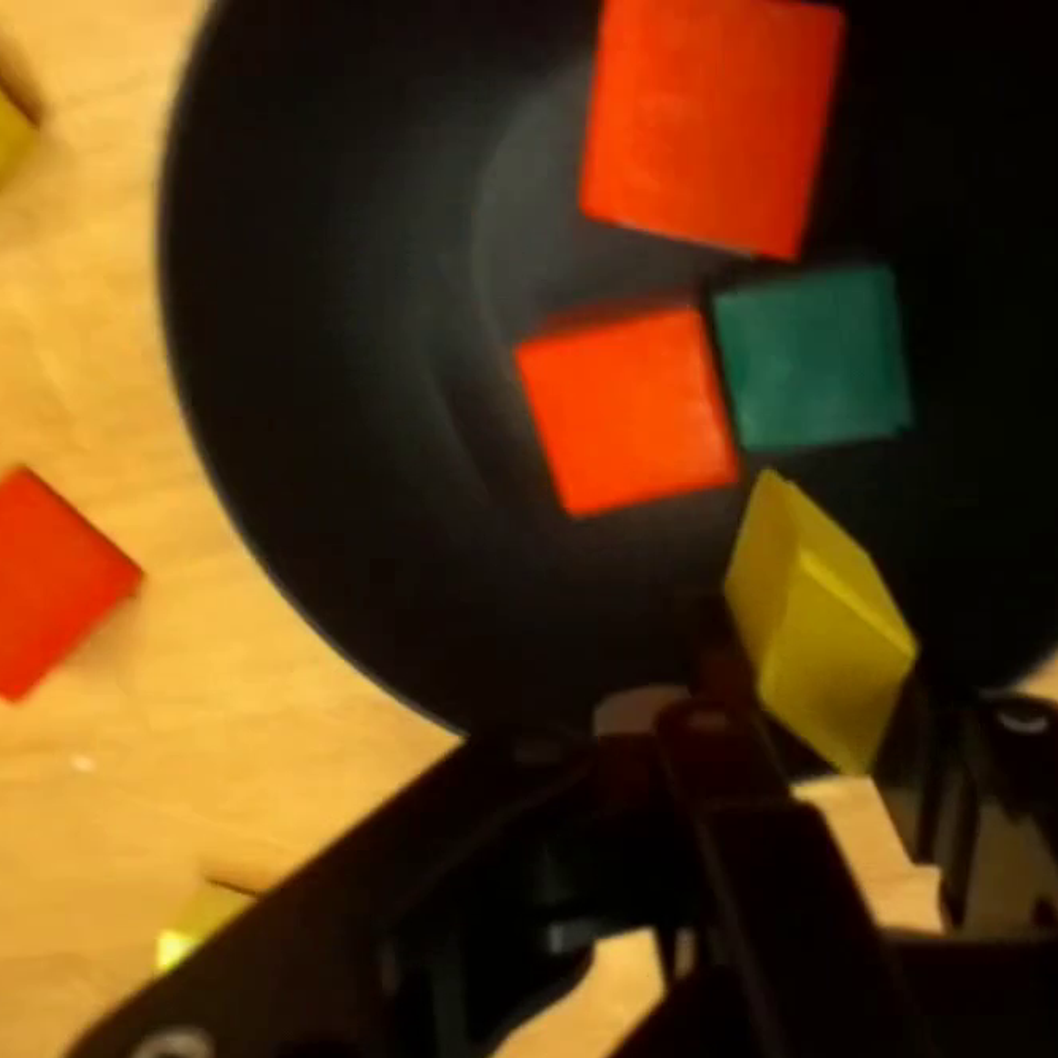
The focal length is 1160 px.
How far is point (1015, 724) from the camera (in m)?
0.128
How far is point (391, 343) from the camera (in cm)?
24.6
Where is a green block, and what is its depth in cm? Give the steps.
Pixel: (812, 356)
Endpoints: (720, 375), (903, 346)
Span in the image = √((903 − 720)² + (375 − 346)²) = 185 px
Real span ≈ 3.5 cm
Distance = focal length × real span / span in the image = 1160 × 3.5 / 185 = 21.9 cm
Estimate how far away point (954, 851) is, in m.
0.140
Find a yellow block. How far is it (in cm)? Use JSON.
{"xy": [828, 625], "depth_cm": 15.1}
